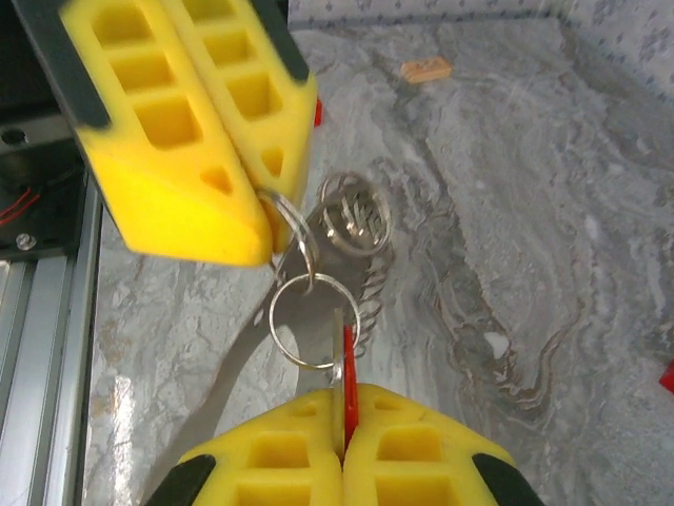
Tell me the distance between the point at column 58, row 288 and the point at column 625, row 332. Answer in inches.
18 in

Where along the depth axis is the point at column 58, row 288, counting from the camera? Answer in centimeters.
32 cm

